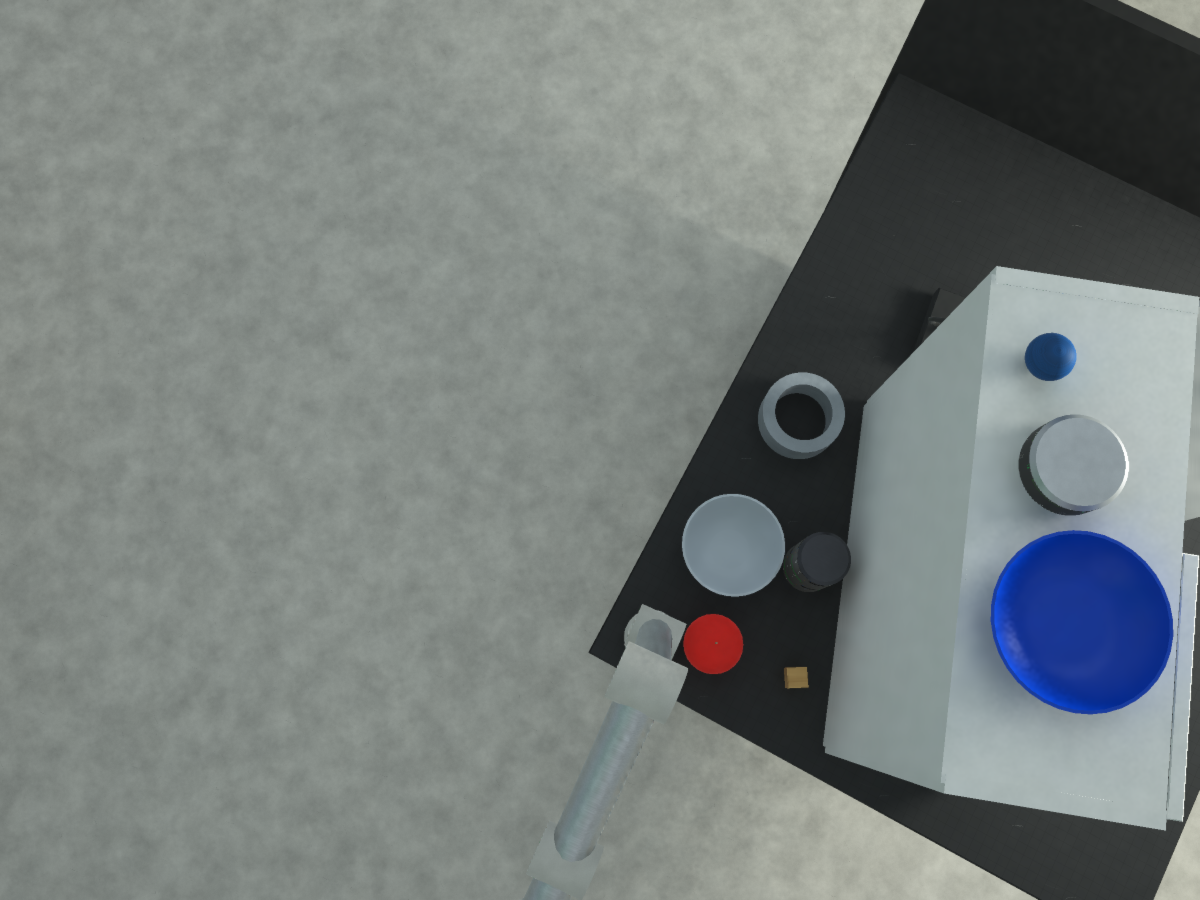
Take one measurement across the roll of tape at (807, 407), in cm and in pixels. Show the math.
Physical size: about 11.8 cm
Endpoints: (769, 446), (831, 384)
Size in the image = sqrt((831 - 769)^2 + (446 - 384)^2) = 88 px
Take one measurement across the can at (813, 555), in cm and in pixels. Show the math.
Physical size: about 6.3 cm
Endpoints: (805, 539), (828, 585)
Size in the image = sqrt((828 - 805)^2 + (585 - 539)^2) = 51 px
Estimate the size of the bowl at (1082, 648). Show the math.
Physical size: about 15.1 cm
Endpoints: (1082, 531), (1082, 713)
Size in the image = 713 - 531 = 182 px
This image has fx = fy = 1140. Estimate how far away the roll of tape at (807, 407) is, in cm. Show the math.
Distance = focal length * physical size / size in the image = 1140 * 11.8 / 88 = 152.9 cm
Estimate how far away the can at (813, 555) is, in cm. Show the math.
Distance = focal length * physical size / size in the image = 1140 * 6.3 / 51 = 140.8 cm
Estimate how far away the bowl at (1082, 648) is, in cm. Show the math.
Distance = focal length * physical size / size in the image = 1140 * 15.1 / 182 = 94.6 cm
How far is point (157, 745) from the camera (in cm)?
231.9
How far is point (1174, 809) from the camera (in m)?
0.95
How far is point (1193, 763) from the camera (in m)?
1.46
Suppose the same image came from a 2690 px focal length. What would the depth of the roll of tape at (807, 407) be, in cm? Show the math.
Distance = focal length * physical size / size in the image = 2690 * 11.8 / 88 = 360.7 cm
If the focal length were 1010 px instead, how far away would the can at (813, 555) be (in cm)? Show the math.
Distance = focal length * physical size / size in the image = 1010 * 6.3 / 51 = 124.8 cm
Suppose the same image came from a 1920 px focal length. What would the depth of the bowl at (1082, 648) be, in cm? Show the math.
Distance = focal length * physical size / size in the image = 1920 * 15.1 / 182 = 159.3 cm
